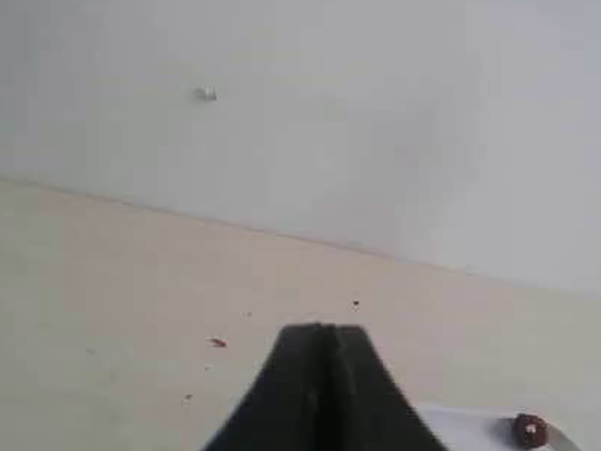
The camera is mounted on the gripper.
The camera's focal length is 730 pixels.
Q: At what distance from the camera does point <597, 252> appear? Use mm.
A: 827 millimetres
Q: At what distance from the camera does point <104, 137> appear? Use mm.
A: 640 millimetres
Q: At what distance from the camera does point <466, 181> appear? Use mm.
A: 743 millimetres
Q: At what distance from the camera does point <419, 444> appear? Use mm.
A: 82 millimetres
Q: At what distance from the camera does point <12, 435> appear? Use mm.
A: 398 millimetres
Q: At what distance from the camera does point <186, 294> appear? Use mm.
A: 580 millimetres
Q: From this vantage point, how far off is point <365, 362>? Use mm.
A: 102 millimetres
